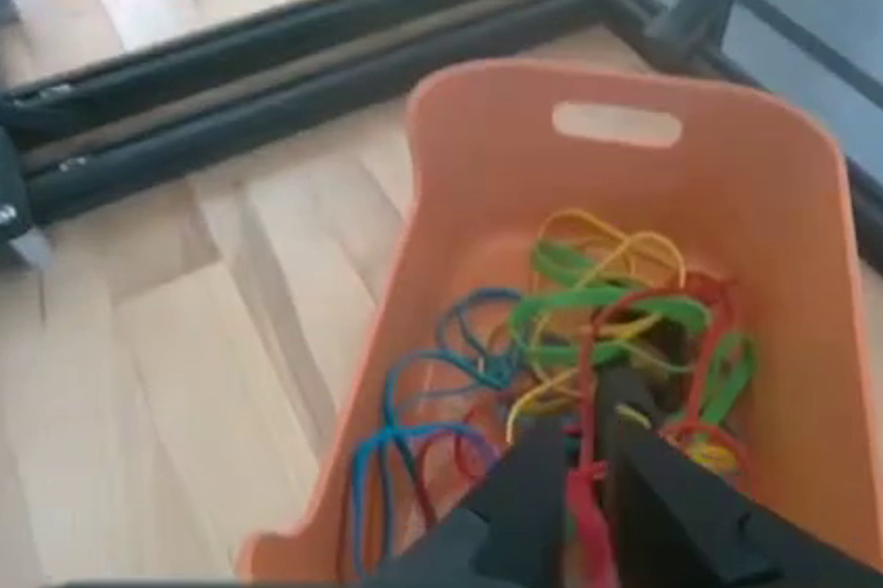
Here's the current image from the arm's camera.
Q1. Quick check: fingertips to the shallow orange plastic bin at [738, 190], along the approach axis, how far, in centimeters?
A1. I'd say 16.2 cm.

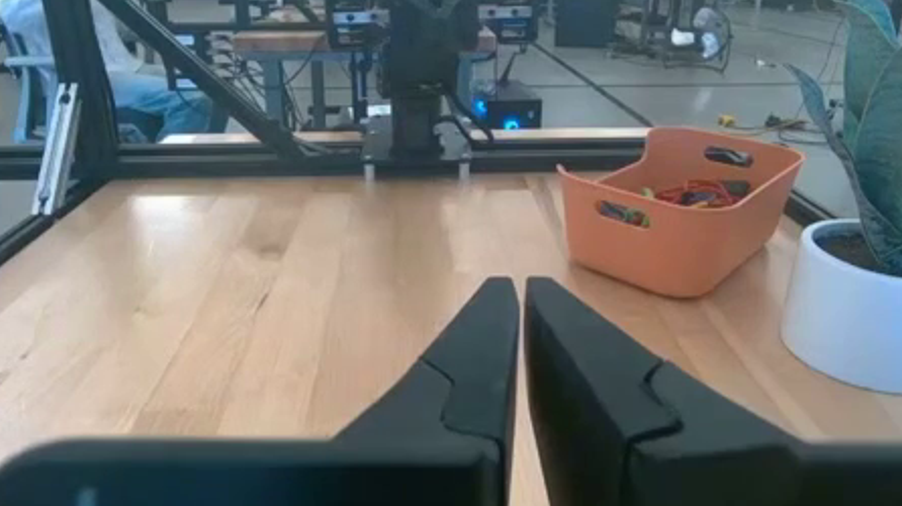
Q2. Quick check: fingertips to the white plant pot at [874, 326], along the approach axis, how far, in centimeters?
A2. I'd say 22.7 cm.

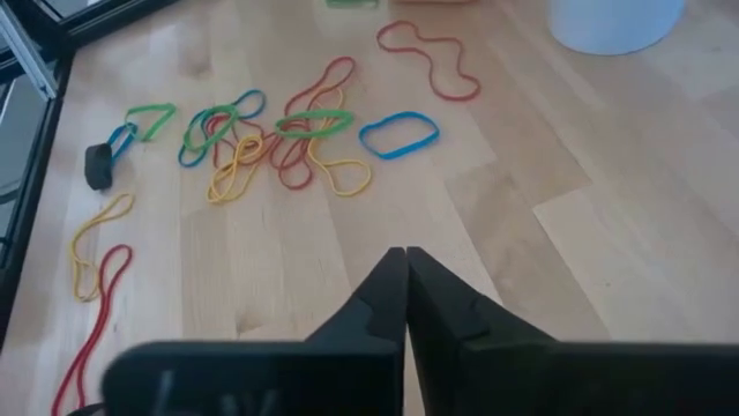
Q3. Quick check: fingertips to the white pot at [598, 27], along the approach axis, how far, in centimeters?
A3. I'd say 22.9 cm.

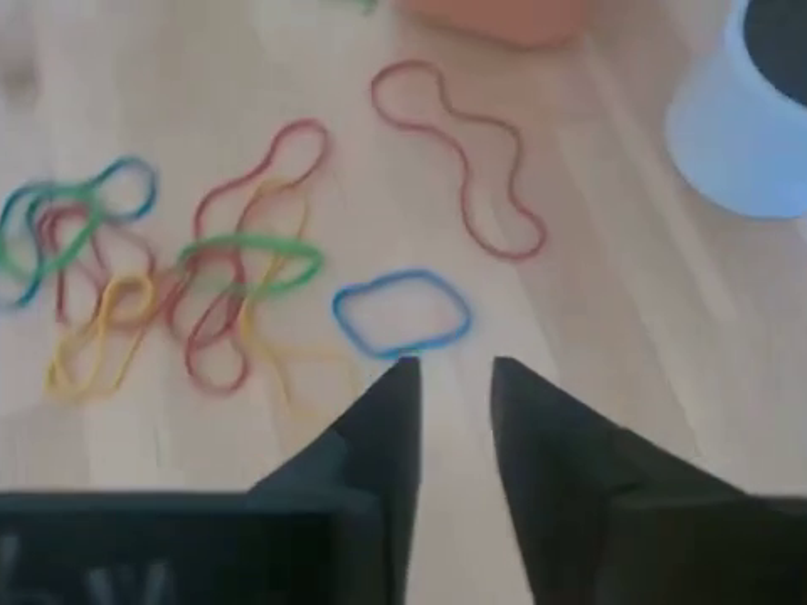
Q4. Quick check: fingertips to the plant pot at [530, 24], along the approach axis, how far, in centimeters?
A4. I'd say 23.5 cm.

